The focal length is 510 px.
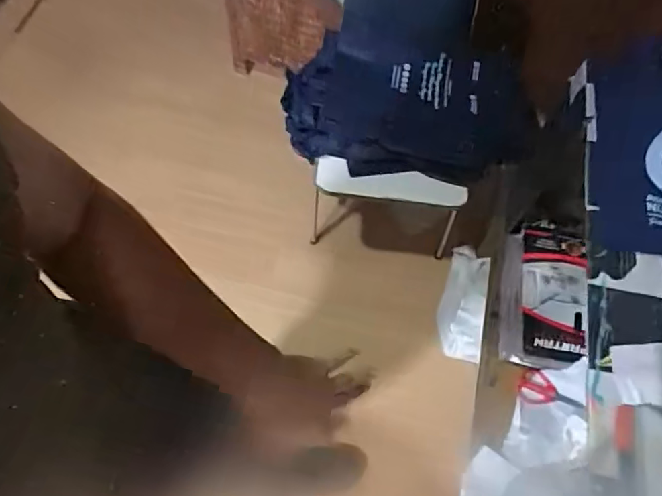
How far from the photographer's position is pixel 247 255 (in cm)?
166.8

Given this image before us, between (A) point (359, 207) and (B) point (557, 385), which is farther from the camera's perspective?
(A) point (359, 207)

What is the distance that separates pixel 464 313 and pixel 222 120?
1134 millimetres

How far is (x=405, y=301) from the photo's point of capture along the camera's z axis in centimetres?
165.6

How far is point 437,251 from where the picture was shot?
167.7cm

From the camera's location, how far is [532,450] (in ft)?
3.60

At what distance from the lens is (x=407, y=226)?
66.51 inches

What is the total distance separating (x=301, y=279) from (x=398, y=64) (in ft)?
2.35

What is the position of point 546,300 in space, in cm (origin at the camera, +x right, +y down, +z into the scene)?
(50.4, 12.3, 117.0)

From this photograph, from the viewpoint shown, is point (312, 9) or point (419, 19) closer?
point (419, 19)

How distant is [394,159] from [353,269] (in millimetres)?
457

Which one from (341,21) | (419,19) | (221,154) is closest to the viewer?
(419,19)

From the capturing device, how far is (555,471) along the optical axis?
3.483 feet

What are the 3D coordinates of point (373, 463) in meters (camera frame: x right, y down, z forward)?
(0.123, 0.621, 1.476)

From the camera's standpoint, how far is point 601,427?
2.253 ft

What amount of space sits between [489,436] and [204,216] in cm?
112.9

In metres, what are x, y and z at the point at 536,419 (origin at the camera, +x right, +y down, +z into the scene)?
(0.462, 0.386, 1.128)

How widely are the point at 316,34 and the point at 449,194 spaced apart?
739 mm

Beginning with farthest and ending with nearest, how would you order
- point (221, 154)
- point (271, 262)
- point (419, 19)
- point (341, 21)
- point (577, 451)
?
point (221, 154) → point (271, 262) → point (341, 21) → point (419, 19) → point (577, 451)

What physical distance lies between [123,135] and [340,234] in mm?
971

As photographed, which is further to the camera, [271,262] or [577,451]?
[271,262]

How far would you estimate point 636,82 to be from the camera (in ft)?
3.71

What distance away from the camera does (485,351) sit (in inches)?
47.69
